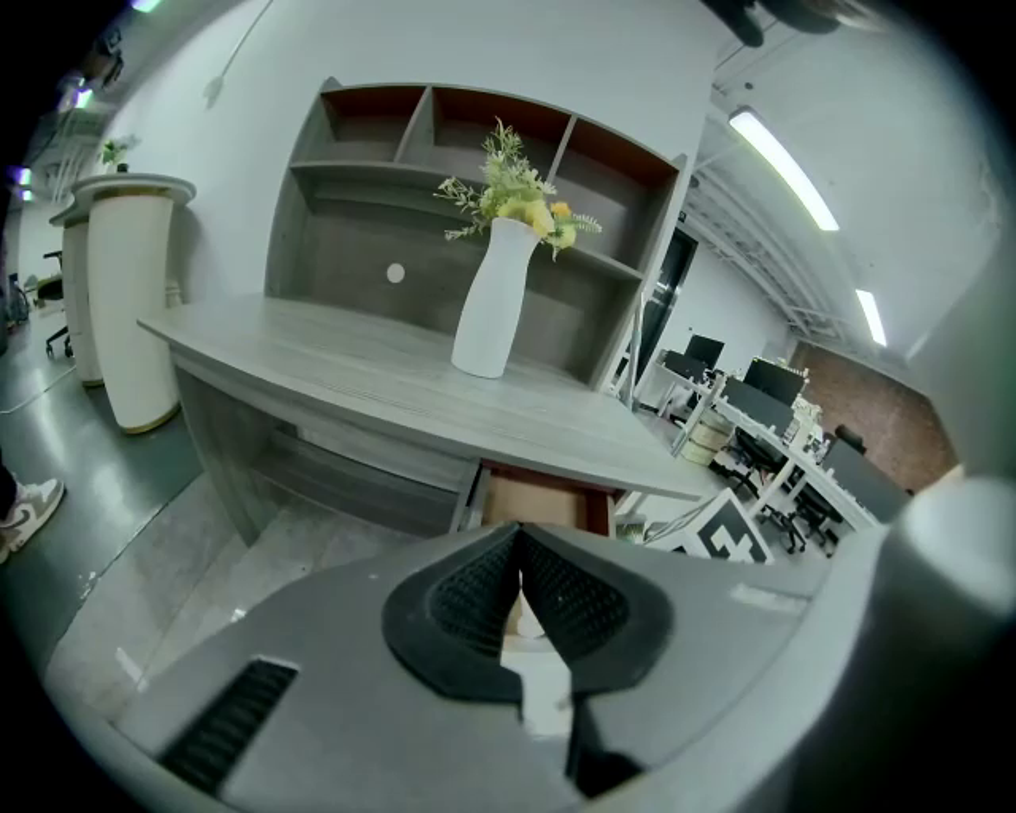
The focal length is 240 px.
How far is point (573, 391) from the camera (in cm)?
48.2
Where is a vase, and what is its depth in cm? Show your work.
Location: (488, 323)
Edges: (470, 290), (520, 305)
Size in the image = √((520 - 470)² + (305 - 290)²) = 52 px
Actual size ≈ 8.1 cm
Depth = focal length × actual size / size in the image = 240 × 8.1 / 52 = 37.4 cm
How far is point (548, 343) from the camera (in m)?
0.613
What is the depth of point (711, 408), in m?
2.076
